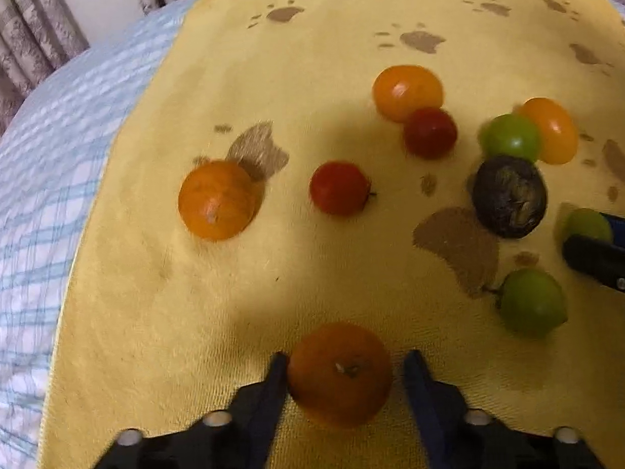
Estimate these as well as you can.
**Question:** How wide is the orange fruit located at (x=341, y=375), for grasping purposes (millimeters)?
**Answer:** 35

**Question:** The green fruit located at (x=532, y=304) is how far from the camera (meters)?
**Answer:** 0.107

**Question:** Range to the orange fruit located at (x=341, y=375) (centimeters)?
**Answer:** 9.6

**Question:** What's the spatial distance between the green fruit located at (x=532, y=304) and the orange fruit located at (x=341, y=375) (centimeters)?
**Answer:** 7.8

